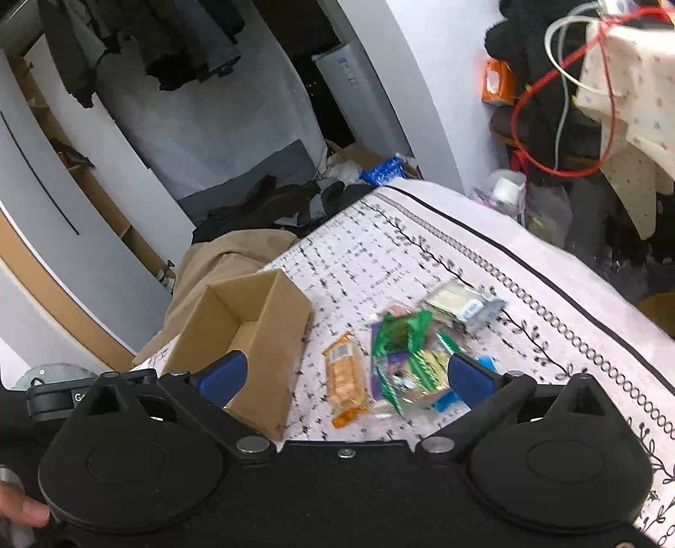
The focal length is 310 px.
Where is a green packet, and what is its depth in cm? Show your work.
Location: (404, 334)
Edge pixels: (376, 335), (427, 331)
Size in pixels = √((427 − 376)² + (335 − 331)²) = 51 px
Actual size ≈ 4.9 cm
Depth = focal length × actual size ÷ size in pixels = 310 × 4.9 ÷ 51 = 29.8 cm
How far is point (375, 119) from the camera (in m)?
1.277
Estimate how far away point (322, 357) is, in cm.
37.6
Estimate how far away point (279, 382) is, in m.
0.333
